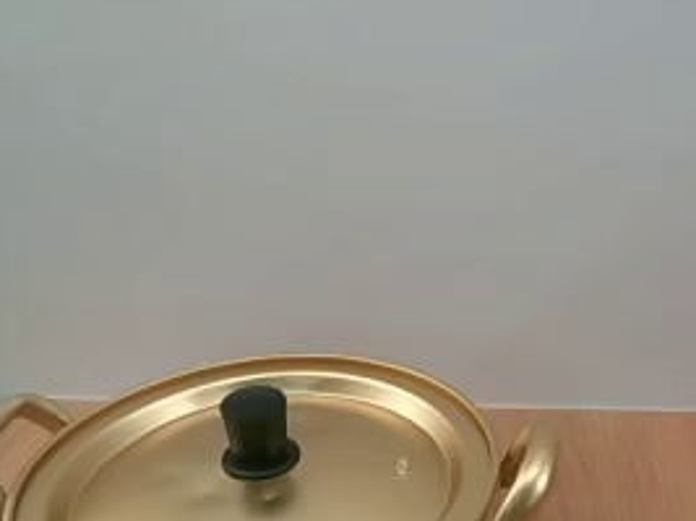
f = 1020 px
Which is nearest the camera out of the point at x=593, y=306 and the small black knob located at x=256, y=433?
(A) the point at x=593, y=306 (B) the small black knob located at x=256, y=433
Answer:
(B) the small black knob located at x=256, y=433
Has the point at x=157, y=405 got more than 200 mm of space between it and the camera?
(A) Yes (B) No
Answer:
(A) Yes
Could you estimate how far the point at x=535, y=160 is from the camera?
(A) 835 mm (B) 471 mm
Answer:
(B) 471 mm
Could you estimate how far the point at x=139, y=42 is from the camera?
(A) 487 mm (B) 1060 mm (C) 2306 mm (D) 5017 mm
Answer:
(A) 487 mm
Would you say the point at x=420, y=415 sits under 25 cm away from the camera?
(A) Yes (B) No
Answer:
(B) No
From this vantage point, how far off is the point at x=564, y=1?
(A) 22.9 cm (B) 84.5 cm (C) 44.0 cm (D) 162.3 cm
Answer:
(C) 44.0 cm
